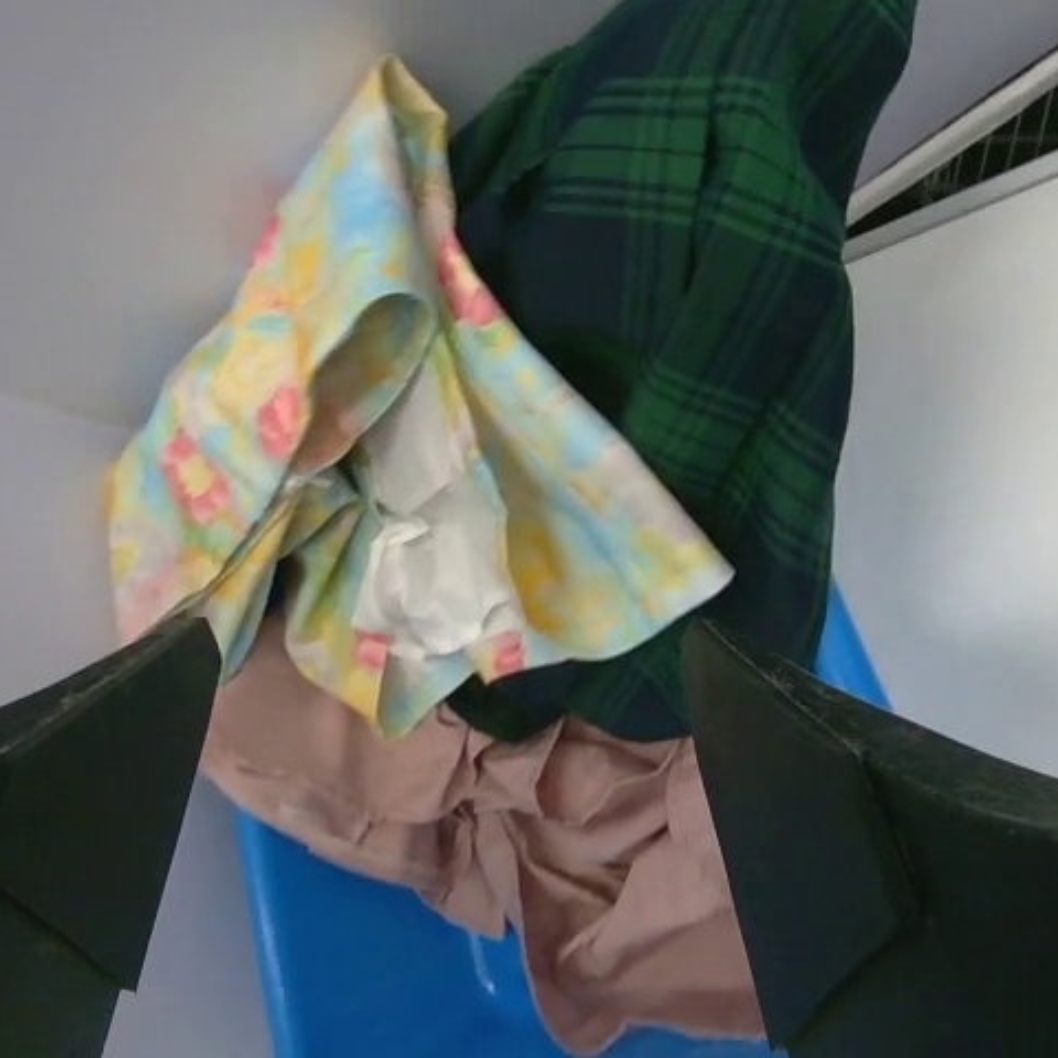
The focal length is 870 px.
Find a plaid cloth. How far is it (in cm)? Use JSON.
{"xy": [653, 186], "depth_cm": 24.7}
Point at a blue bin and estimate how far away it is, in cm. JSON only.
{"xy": [369, 975], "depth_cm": 42.6}
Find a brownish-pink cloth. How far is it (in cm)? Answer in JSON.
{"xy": [569, 836], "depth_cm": 39.3}
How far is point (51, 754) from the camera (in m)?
0.093
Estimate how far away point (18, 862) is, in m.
0.087
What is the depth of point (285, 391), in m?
0.335
